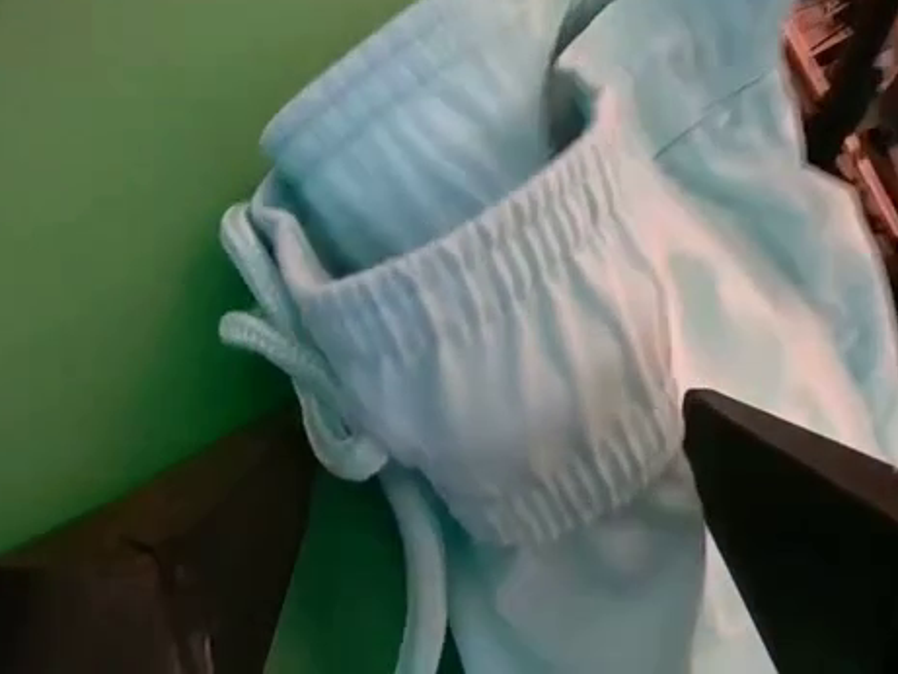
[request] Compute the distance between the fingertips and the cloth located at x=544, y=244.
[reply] roughly 0.033 meters
